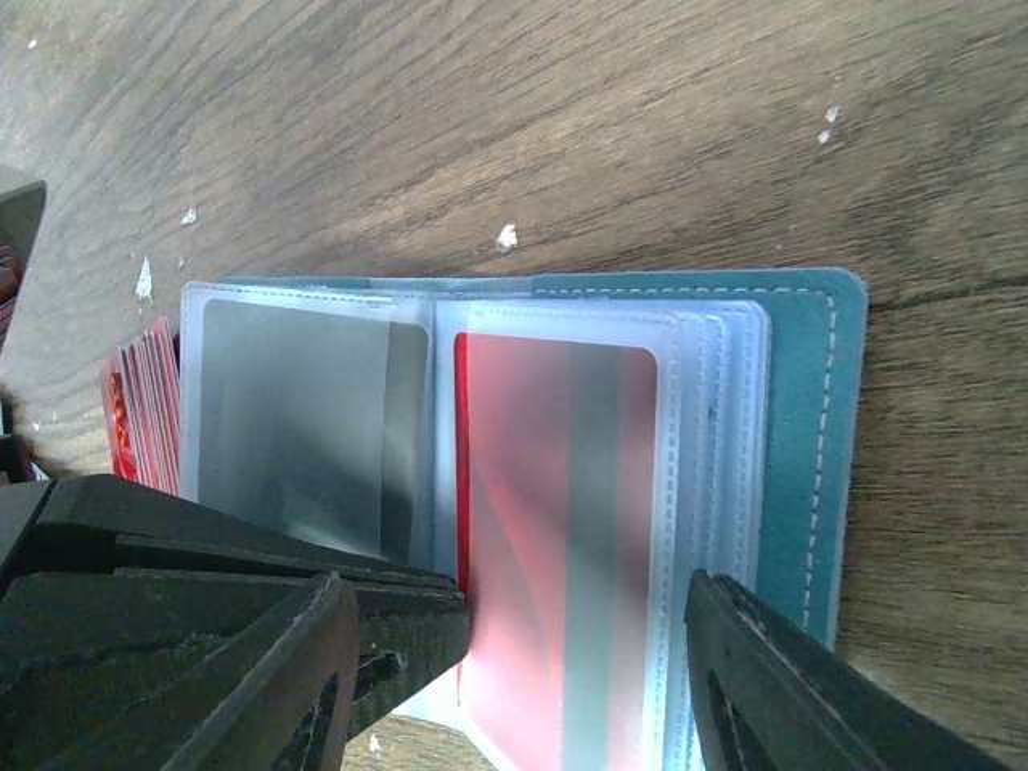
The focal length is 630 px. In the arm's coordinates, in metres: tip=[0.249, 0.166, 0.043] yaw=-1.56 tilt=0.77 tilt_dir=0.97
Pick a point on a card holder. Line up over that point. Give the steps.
Card holder: at (802, 452)
Going straight down, the gripper lands at: (587, 579)
Error right in the image ≈ 0.032 m
Error up in the image ≈ 0.024 m
Image right, in the arm's axes = (cos(yaw), sin(yaw)) = (cos(-1.56), sin(-1.56)) = (0.011, -1.000)
Image up, in the arm's axes = (-sin(yaw), cos(yaw)) = (1.000, 0.011)
Move = error right · image right + error up · image up = 0.032 · (0.011, -1.000) + 0.024 · (1.000, 0.011) = (0.024, -0.032) m
Goal = tip + move = (0.249, 0.166) + (0.024, -0.032) = (0.273, 0.134) m
Length of the move = √(0.024² + (-0.032)²) = 0.040 m
Lined up to begin with (within 0.02 m)? 0.040 ≥ 0.02, so no
